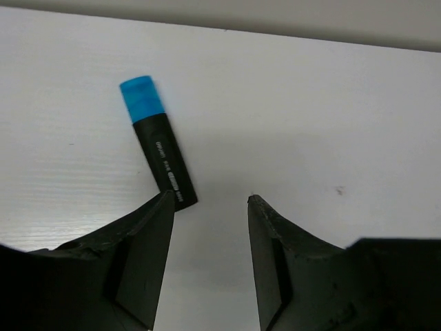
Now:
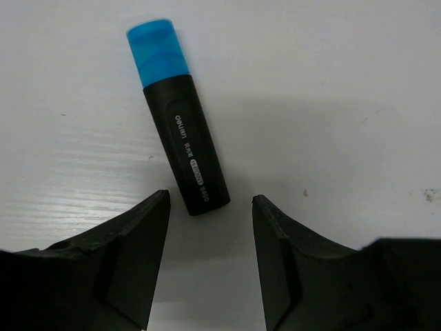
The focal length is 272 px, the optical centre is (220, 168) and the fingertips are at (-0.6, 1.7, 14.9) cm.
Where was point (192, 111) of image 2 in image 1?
[168, 138]
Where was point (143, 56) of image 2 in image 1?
[132, 101]
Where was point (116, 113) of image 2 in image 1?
[112, 141]
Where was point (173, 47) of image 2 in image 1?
[153, 94]
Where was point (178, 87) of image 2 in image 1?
[158, 122]
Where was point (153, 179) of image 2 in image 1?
[140, 188]
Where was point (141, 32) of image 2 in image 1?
[130, 84]
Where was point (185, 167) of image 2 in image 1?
[165, 178]
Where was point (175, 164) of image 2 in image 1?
[157, 176]
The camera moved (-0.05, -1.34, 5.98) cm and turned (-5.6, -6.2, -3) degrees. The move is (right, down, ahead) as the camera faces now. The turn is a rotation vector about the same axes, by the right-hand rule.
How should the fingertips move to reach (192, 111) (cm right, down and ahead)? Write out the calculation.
In image 1: (168, 138)
Lens distortion: small
With the camera's turn undone = (168, 138) rotated by (5.6, 6.2, 3) degrees = (200, 109)
Parallax in x = 200 − 192 = 8 px, too small to triangulate
Depth ≈ 14.3 cm
Right of the camera = (x − centre x) × depth ÷ focal length = (192 − 220) × 14.3 ÷ 272 = -1.5 cm
Down from the camera = (y − centre y) × depth ÷ focal length = (111 − 168) × 14.3 ÷ 272 = -3.0 cm
Offset = (right, down, depth) − fingertips = (-1.5, -3.0, 14.3) − (-0.6, 1.7, 14.9) = (-0.9, -4.7, -0.6) cm
Between the fingers? no
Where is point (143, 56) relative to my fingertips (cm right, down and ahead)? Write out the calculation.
In image 1: (132, 101)
Lens distortion: small
With the camera's turn undone = (132, 101) rotated by (5.6, 6.2, 3) degrees = (166, 71)
Parallax in x = 166 − 143 = 23 px
Pixels from centre = 166 − 220 = -54 px
Depth = (focal length × move right − pixels from centre × move ahead) ÷ parallax = (272 × (-0.05) − (-54) × 5.98) ÷ 23 = (-13.6 − (-322.92)) ÷ 23 = 309.32 ÷ 23 = 13.4 cm
Right of the camera = (x − centre x) × depth ÷ focal length = (143 − 220) × 13.4 ÷ 272 = -3.8 cm
Down from the camera = (y − centre y) × depth ÷ focal length = (56 − 168) × 13.4 ÷ 272 = -5.5 cm
Offset = (right, down, depth) − fingertips = (-3.8, -5.5, 13.4) − (-0.6, 1.7, 14.9) = (-3.2, -7.2, -1.5) cm
Between the fingers? no
